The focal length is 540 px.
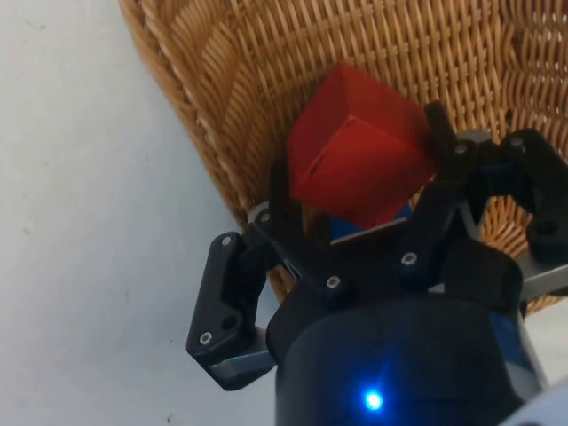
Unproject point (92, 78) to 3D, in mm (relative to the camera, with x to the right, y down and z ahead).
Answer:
(-101, -76, 286)

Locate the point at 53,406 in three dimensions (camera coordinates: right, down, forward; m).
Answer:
(-0.204, 0.162, 0.480)

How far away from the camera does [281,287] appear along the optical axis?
0.315 metres

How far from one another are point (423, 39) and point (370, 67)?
0.029m

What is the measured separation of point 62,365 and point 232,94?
11.82 inches

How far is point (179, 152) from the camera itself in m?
0.320

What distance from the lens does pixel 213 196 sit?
34.5cm

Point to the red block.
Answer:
(359, 157)

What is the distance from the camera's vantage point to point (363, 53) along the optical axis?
0.274 metres

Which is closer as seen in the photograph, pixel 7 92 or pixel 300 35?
pixel 300 35

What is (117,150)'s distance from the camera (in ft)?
1.034

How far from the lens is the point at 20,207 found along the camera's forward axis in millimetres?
335

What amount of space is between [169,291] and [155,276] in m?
0.018

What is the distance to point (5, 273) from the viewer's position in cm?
37.0

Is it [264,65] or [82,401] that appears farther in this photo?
[82,401]

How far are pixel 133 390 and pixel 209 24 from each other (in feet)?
1.139

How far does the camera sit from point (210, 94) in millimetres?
236

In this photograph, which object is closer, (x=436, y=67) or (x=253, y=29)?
(x=253, y=29)
